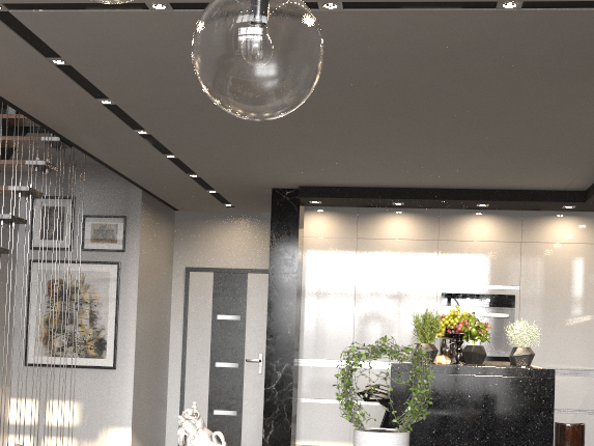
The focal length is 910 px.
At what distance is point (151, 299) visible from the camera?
347 inches

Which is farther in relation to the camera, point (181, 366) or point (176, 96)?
point (181, 366)

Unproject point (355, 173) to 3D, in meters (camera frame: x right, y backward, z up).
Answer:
(0.47, -7.37, 0.39)

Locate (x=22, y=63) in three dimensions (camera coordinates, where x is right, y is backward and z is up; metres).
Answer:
(-1.43, -4.89, 0.82)

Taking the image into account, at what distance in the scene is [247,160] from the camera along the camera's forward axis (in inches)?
277

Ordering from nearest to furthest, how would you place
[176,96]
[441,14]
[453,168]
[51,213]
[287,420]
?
1. [441,14]
2. [176,96]
3. [453,168]
4. [287,420]
5. [51,213]

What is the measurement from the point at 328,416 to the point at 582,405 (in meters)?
2.26

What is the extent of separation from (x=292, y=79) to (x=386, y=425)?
4.32 m

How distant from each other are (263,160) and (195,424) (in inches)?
149

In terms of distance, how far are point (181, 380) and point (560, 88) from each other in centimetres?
569

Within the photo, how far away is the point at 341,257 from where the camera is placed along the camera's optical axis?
831cm

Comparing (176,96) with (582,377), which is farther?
(582,377)

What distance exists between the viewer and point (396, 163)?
6.92 m

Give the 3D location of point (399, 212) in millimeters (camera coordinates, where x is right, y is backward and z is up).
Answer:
(936, -8306, 93)

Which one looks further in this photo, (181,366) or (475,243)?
(181,366)

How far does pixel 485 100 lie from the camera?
17.0 ft

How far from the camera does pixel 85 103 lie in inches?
221

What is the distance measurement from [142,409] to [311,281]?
2.03 m

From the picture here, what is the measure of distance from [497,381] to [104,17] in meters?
2.75

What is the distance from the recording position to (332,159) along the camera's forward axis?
270 inches

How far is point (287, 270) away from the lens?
8.02m

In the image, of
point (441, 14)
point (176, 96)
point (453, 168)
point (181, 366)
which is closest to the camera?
point (441, 14)

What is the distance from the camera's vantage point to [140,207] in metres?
8.48
